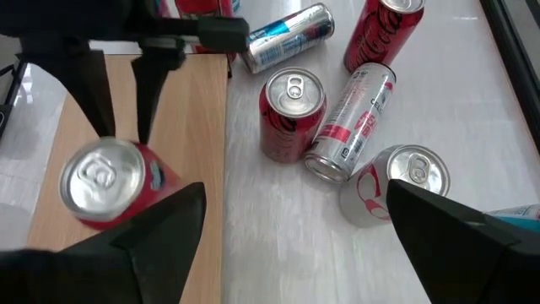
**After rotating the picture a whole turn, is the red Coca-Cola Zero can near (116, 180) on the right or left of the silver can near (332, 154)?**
left

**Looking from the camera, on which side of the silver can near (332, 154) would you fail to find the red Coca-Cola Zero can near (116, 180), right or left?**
right

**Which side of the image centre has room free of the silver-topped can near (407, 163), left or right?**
left

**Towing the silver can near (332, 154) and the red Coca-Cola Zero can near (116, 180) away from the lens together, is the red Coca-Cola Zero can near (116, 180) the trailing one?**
yes

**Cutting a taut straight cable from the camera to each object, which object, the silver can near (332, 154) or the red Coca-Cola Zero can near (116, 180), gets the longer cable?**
the silver can

